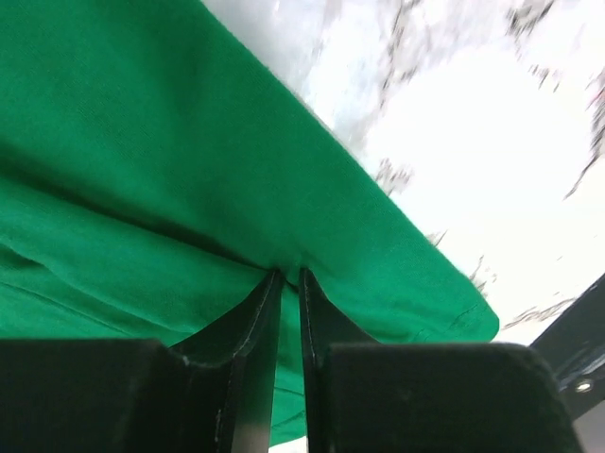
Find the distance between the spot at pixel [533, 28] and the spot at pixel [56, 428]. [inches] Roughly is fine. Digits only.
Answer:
5
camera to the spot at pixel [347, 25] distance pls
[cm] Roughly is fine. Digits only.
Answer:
10
